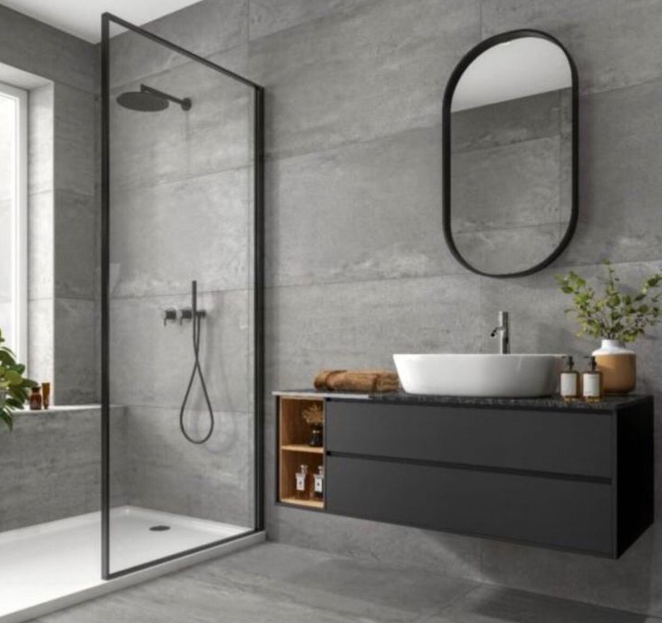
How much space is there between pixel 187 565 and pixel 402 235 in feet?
5.43

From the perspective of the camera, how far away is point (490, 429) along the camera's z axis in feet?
7.60

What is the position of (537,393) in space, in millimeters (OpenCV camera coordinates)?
(672, 267, 2370)

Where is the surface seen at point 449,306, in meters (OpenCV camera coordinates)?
(0.48, -0.02, 2.94)

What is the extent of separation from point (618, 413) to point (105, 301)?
6.12 ft

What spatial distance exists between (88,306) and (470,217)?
2.29 meters

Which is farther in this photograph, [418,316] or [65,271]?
[65,271]

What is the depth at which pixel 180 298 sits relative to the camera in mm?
3071

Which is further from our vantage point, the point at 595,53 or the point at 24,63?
the point at 24,63

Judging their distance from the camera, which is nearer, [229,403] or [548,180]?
[548,180]

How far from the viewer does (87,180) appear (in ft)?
13.5

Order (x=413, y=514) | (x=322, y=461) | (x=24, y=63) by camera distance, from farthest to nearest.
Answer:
1. (x=24, y=63)
2. (x=322, y=461)
3. (x=413, y=514)

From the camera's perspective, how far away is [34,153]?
4.01 m

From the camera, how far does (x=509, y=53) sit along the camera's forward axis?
280 centimetres

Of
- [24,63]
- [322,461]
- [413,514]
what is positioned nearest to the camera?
[413,514]

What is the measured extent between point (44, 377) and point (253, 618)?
2046 millimetres

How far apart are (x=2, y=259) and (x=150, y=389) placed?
1516 mm

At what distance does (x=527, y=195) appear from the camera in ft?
9.00

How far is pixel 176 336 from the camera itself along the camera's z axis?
304cm

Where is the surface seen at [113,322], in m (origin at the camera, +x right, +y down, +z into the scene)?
(-0.84, 0.04, 2.81)

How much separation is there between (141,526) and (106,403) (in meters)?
0.53

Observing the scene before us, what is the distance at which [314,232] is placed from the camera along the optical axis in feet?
10.9

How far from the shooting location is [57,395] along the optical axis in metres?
3.89
